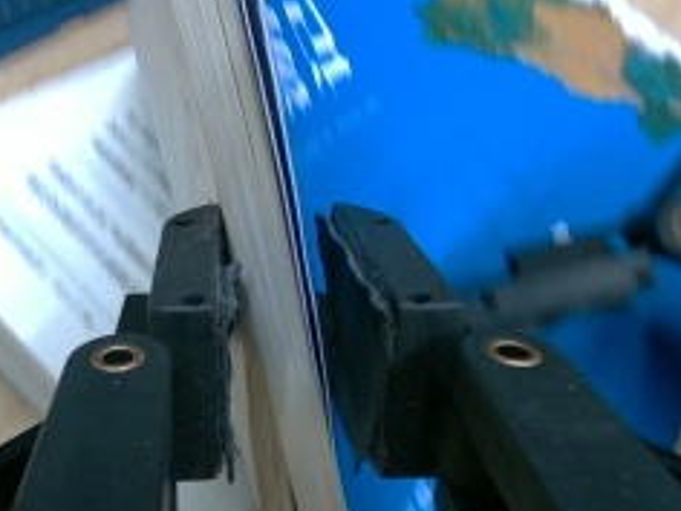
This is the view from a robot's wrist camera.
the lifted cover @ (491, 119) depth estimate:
19 centimeters
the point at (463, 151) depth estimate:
18 centimeters
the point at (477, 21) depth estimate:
21 centimeters
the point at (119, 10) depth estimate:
20 centimeters
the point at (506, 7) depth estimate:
22 centimeters
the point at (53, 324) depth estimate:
11 centimeters
